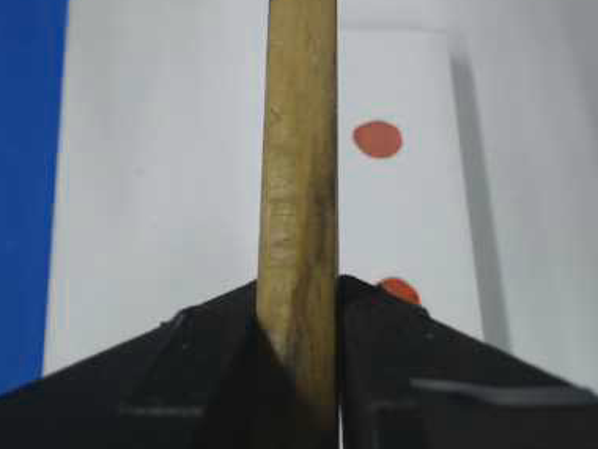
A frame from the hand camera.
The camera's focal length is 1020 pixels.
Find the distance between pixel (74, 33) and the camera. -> 15.4in.
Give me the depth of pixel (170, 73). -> 15.2in.
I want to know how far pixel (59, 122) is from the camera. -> 14.7in.
